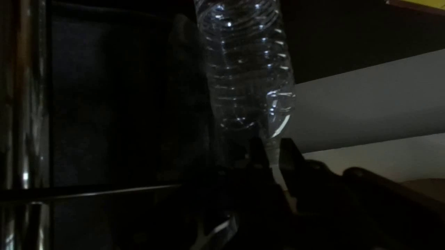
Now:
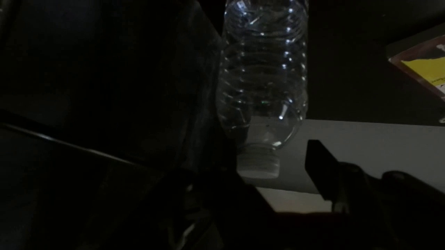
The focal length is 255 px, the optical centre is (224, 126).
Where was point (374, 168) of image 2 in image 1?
[409, 103]
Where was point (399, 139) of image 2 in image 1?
[430, 66]
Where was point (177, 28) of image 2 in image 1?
[173, 49]
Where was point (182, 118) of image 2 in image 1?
[202, 126]
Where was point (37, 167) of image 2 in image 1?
[100, 200]
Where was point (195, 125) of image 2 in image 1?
[215, 126]
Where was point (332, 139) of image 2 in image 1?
[357, 87]
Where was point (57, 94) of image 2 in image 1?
[94, 136]
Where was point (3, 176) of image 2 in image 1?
[78, 215]
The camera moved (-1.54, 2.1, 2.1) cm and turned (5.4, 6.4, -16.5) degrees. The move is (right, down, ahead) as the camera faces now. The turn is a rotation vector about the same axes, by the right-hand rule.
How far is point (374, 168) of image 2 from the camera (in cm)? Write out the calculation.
Same point in image 1: (409, 103)
Lens distortion: small
Corrected for the turn = (409, 103) rotated by (-5.4, -6.4, 16.5) degrees = (365, 174)
Disparity in x = 365 - 374 = -9 px, too small to triangulate
Estimated depth ~ 75.6 cm
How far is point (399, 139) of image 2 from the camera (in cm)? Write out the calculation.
Same point in image 1: (430, 66)
Lens distortion: small
Corrected for the turn = (430, 66) rotated by (-5.4, -6.4, 16.5) degrees = (390, 146)
Disparity in x = 390 - 399 = -9 px, too small to triangulate
Estimated depth ~ 75.3 cm
